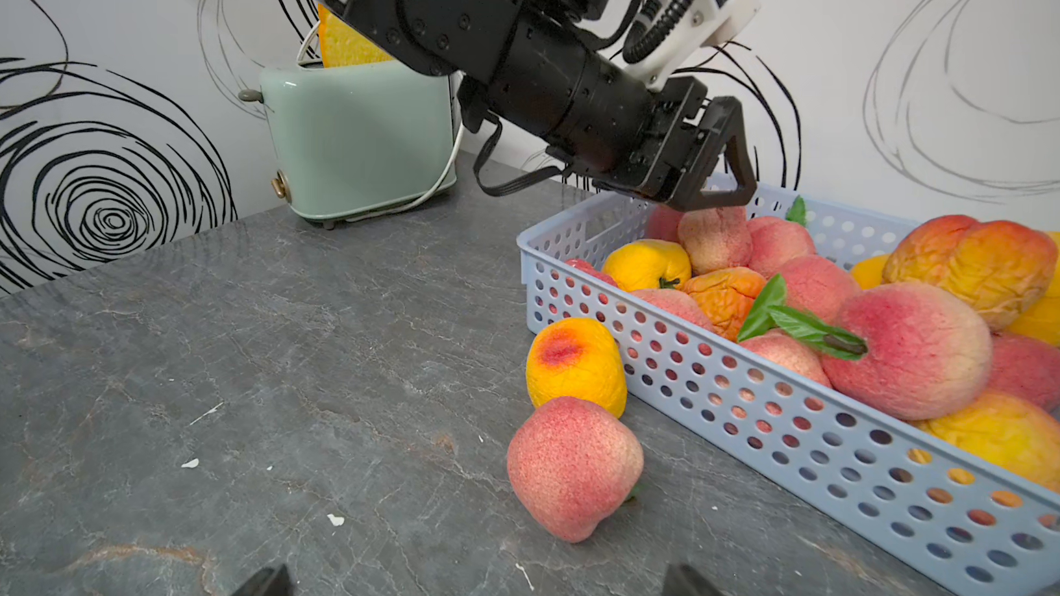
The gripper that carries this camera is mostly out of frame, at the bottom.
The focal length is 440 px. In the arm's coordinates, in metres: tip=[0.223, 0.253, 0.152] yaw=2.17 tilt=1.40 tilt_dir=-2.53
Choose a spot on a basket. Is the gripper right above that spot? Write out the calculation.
Basket: pixel (993, 536)
Where the gripper would land: below the image
Offset right in the image ≈ 0.232 m
Offset up in the image ≈ 0.067 m
Image right, in the arm's axes = (cos(yaw), sin(yaw)) = (cos(2.17), sin(2.17)) = (-0.564, 0.826)
Image up, in the arm's axes = (-sin(yaw), cos(yaw)) = (-0.826, -0.564)
Move = offset right × image right + offset up × image up = 0.232 × (-0.564, 0.826) + 0.067 × (-0.826, -0.564) = (-0.186, 0.154) m
Target = tip + move = (0.223, 0.253) + (-0.186, 0.154) = (0.037, 0.407) m
Distance to move = √((-0.186)² + 0.154²) = 0.241 m
Lined up (within 0.02 m)? 0.241 ≥ 0.02, so no
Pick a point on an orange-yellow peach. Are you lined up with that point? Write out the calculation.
Orange-yellow peach: pixel (993, 263)
Where the gripper would land: below the image
Offset right in the image ≈ 0.295 m
Offset up in the image ≈ 0.182 m
Image right, in the arm's axes = (cos(yaw), sin(yaw)) = (cos(2.17), sin(2.17)) = (-0.564, 0.826)
Image up, in the arm's axes = (-sin(yaw), cos(yaw)) = (-0.826, -0.564)
Move = offset right × image right + offset up × image up = 0.295 × (-0.564, 0.826) + 0.182 × (-0.826, -0.564) = (-0.317, 0.141) m
Target = tip + move = (0.223, 0.253) + (-0.317, 0.141) = (-0.094, 0.394) m
Distance to move = √((-0.317)² + 0.141²) = 0.347 m
Lined up (within 0.02 m)? 0.347 ≥ 0.02, so no
